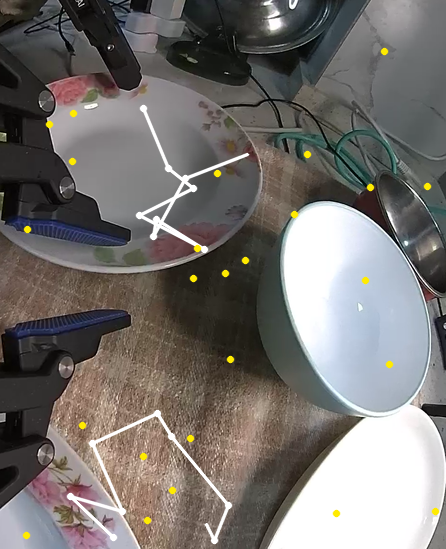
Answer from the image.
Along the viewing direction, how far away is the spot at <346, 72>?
Maybe 32.1 cm.
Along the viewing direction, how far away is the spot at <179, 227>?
It's roughly 15.1 cm from the lens.
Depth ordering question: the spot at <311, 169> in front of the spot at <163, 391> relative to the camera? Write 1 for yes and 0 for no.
0
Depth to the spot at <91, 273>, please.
About 14.3 cm.
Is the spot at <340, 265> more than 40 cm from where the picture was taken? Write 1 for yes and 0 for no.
0
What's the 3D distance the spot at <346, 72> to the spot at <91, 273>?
I get 42.8 cm.
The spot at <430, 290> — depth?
Around 16.1 cm.
